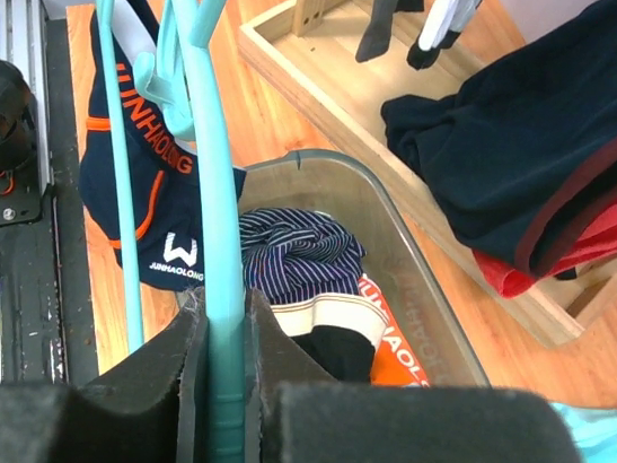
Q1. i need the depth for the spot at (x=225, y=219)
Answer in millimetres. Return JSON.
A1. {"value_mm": 123}

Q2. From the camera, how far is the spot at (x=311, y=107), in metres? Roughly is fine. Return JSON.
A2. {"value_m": 0.66}

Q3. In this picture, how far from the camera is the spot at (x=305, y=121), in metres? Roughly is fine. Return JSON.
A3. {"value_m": 0.68}

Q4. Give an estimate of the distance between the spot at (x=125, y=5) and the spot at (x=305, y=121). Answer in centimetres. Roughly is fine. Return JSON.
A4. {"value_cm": 42}

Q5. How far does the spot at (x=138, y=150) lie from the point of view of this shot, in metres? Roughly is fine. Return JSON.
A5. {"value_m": 0.38}

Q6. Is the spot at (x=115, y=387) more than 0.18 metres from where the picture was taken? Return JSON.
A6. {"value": false}

